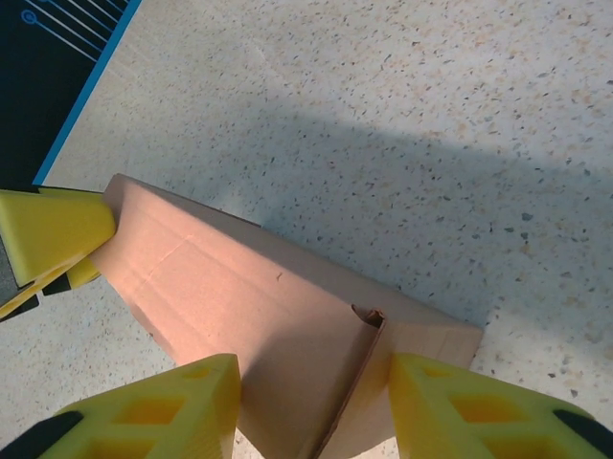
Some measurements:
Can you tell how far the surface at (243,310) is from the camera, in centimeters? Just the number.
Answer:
10.4
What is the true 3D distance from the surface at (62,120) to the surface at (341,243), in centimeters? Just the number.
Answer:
60.0
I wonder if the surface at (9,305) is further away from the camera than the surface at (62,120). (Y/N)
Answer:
N
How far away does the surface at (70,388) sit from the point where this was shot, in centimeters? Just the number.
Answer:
33.1
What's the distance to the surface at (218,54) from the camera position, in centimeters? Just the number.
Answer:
36.8
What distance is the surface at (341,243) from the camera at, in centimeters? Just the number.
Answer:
21.8
